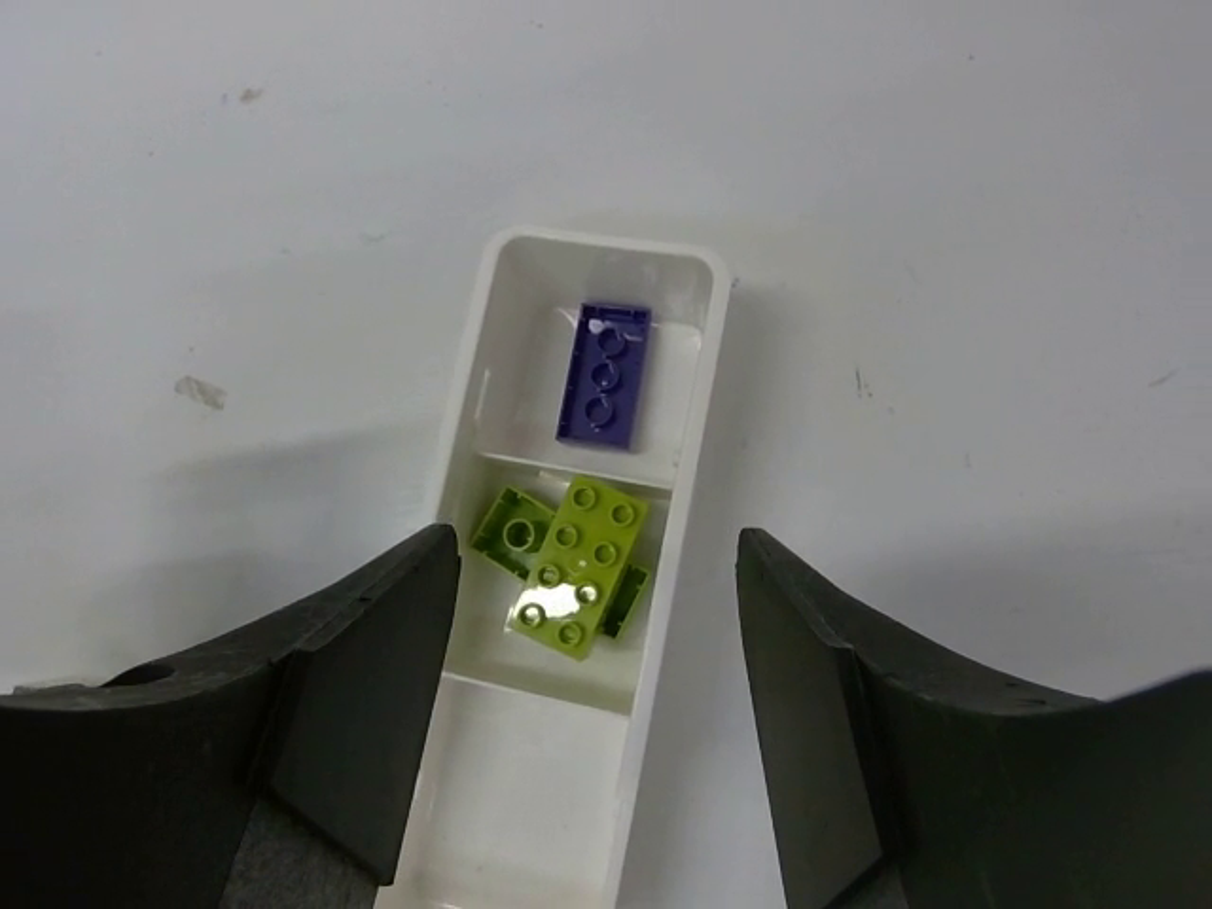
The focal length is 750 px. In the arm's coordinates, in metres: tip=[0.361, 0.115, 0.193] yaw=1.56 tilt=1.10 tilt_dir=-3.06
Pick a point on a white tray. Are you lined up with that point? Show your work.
White tray: at (523, 803)
Spot straight below the gripper: (665, 575)
Offset right in the image ≈ -0.067 m
Offset up in the image ≈ -0.091 m
Image right, in the arm's axes = (cos(yaw), sin(yaw)) = (cos(1.56), sin(1.56)) = (0.011, 1.000)
Image up, in the arm's axes = (-sin(yaw), cos(yaw)) = (-1.000, 0.011)
Move = offset right × image right + offset up × image up = -0.067 × (0.011, 1.000) + (-0.091) × (-1.000, 0.011) = (0.090, -0.068) m
Goal = tip + move = (0.361, 0.115) + (0.090, -0.068) = (0.451, 0.047) m
Distance to move = √(0.090² + (-0.068)²) = 0.113 m
Lined up (within 0.02 m)? 0.113 ≥ 0.02, so no
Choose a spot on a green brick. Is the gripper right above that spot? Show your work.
Green brick: at (578, 572)
Spot straight below the gripper: (665, 575)
Offset right in the image ≈ -0.034 m
Offset up in the image ≈ 0.002 m
Image right, in the arm's axes = (cos(yaw), sin(yaw)) = (cos(1.56), sin(1.56)) = (0.011, 1.000)
Image up, in the arm's axes = (-sin(yaw), cos(yaw)) = (-1.000, 0.011)
Move = offset right × image right + offset up × image up = -0.034 × (0.011, 1.000) + 0.002 × (-1.000, 0.011) = (-0.002, -0.034) m
Goal = tip + move = (0.361, 0.115) + (-0.002, -0.034) = (0.359, 0.081) m
Distance to move = √((-0.002)² + (-0.034)²) = 0.034 m
Lined up (within 0.02 m)? 0.034 ≥ 0.02, so no
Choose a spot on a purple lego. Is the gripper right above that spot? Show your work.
Purple lego: at (599, 406)
Spot straight below the gripper: (665, 575)
Offset right in the image ≈ -0.034 m
Offset up in the image ≈ 0.076 m
Image right, in the arm's axes = (cos(yaw), sin(yaw)) = (cos(1.56), sin(1.56)) = (0.011, 1.000)
Image up, in the arm's axes = (-sin(yaw), cos(yaw)) = (-1.000, 0.011)
Move = offset right × image right + offset up × image up = -0.034 × (0.011, 1.000) + 0.076 × (-1.000, 0.011) = (-0.076, -0.033) m
Goal = tip + move = (0.361, 0.115) + (-0.076, -0.033) = (0.285, 0.082) m
Distance to move = √((-0.076)² + (-0.033)²) = 0.083 m
Lined up (within 0.02 m)? 0.083 ≥ 0.02, so no
